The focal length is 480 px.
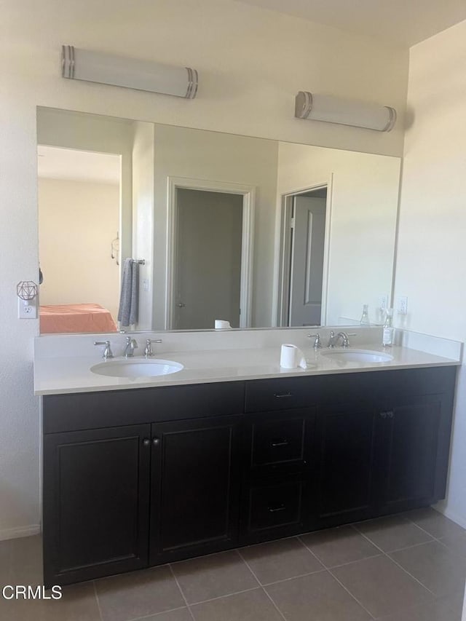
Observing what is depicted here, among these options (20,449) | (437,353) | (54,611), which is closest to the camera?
(54,611)

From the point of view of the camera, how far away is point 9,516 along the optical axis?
2258mm

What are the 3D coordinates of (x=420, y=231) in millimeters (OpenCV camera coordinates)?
(1094, -463, 2777)

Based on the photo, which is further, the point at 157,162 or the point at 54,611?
the point at 157,162

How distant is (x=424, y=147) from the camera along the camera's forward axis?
275 centimetres

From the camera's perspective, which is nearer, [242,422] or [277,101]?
[242,422]

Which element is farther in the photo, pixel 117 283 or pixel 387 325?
pixel 387 325

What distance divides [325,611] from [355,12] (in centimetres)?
277

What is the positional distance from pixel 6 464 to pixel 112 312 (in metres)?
0.86

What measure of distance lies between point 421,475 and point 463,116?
75.0 inches

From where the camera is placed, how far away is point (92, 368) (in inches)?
82.5

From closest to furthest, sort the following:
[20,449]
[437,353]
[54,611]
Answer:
[54,611]
[20,449]
[437,353]

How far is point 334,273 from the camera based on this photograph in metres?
2.91

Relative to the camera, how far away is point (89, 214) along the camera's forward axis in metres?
2.28

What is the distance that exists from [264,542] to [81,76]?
7.47 ft

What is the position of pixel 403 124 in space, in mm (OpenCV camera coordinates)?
(1028, -1117, 2865)

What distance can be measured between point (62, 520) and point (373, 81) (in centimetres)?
274

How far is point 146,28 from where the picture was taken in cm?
223

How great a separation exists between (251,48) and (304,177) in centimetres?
72

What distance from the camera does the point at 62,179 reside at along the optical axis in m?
2.19

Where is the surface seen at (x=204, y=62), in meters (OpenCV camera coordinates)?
(-0.14, -1.22, 2.36)

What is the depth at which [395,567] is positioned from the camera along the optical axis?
2152 millimetres

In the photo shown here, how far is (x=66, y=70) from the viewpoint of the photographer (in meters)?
2.06
